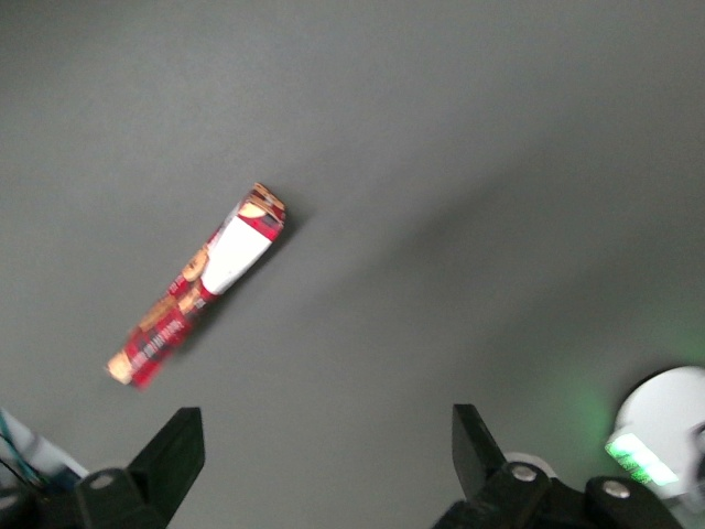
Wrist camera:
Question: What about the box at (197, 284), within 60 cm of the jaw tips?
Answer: yes

